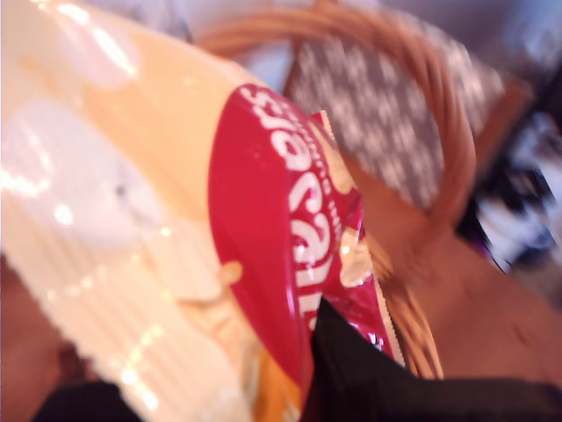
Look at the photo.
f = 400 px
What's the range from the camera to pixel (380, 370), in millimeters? I'd estimate 78 millimeters.
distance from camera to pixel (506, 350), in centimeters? 37.8 centimeters or so.
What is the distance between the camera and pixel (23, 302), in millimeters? 315 millimeters, roughly.
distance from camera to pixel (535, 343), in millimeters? It's roughly 390 millimeters from the lens.
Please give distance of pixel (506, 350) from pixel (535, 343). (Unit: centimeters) Just about 3.8 centimeters.
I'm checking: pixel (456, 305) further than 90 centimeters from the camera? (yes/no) No.
